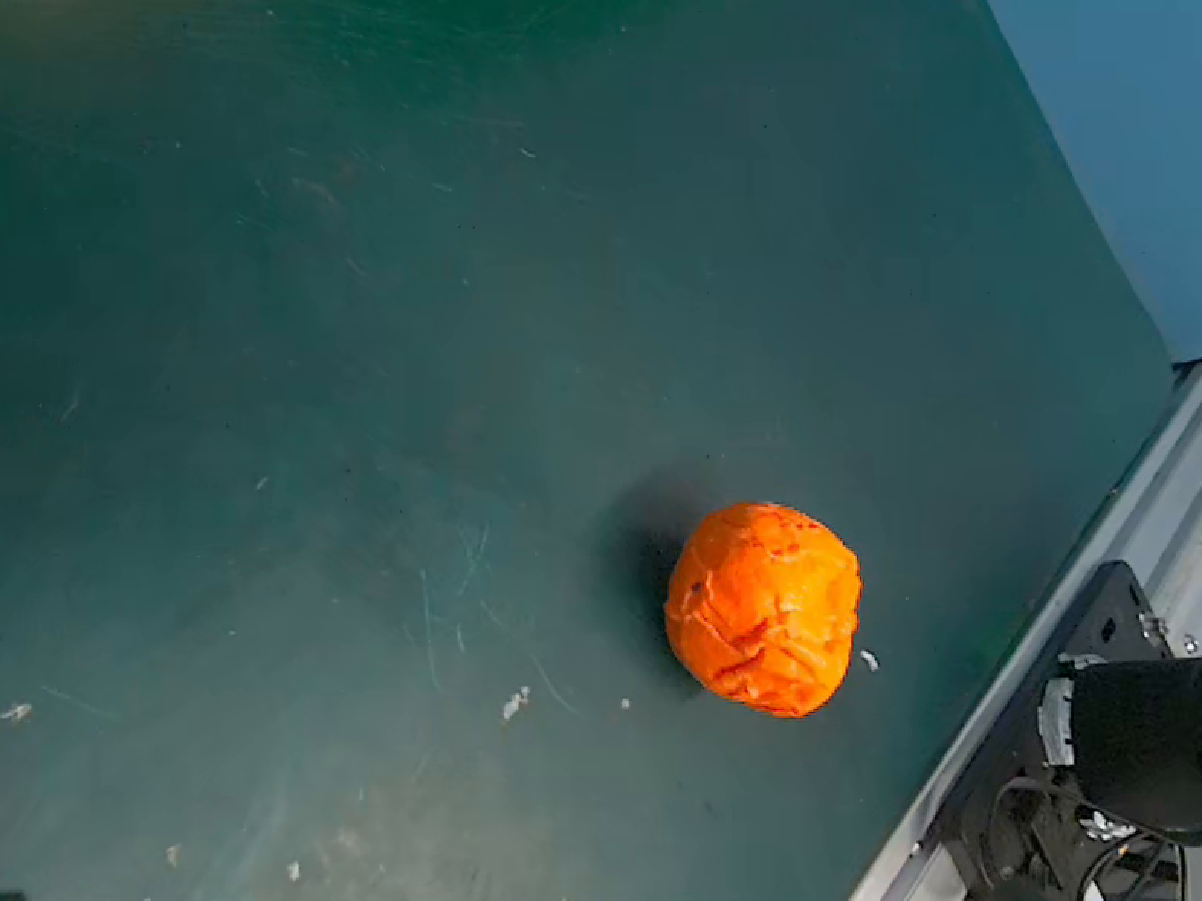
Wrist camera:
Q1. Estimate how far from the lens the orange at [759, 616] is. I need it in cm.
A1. 30.3 centimetres

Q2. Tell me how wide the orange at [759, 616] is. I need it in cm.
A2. 5.6 centimetres

